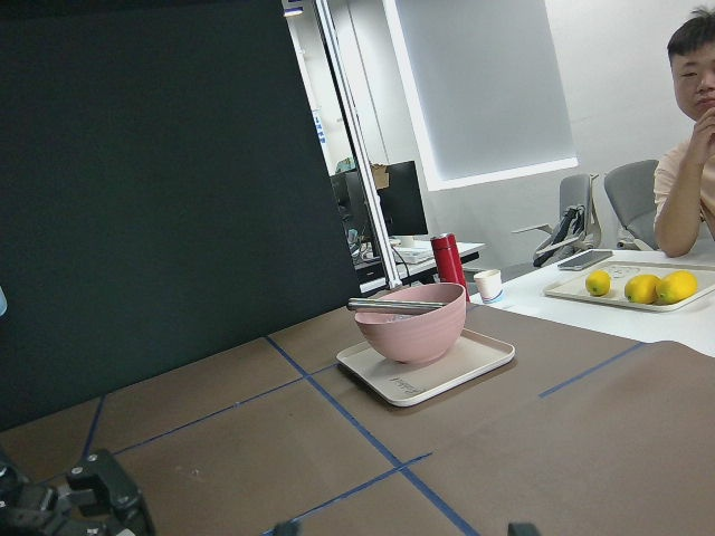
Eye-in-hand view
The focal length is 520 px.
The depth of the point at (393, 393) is 79 cm.
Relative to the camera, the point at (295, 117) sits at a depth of 138 cm.
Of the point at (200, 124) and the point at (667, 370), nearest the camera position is the point at (667, 370).
